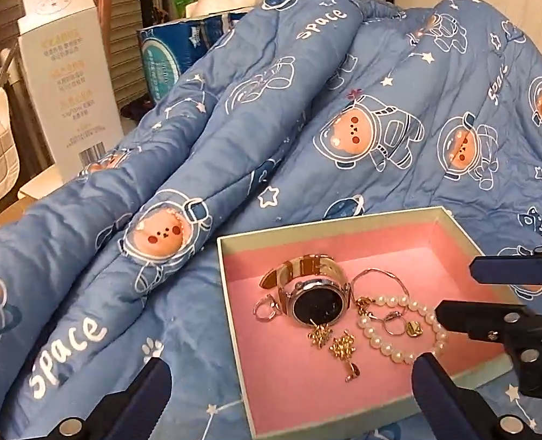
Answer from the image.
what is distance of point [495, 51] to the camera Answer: The depth is 31.6 centimetres.
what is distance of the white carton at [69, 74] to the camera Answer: The depth is 36.3 centimetres.
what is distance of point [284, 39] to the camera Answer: The depth is 36.3 centimetres.
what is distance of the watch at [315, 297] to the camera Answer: The depth is 22.0 centimetres.
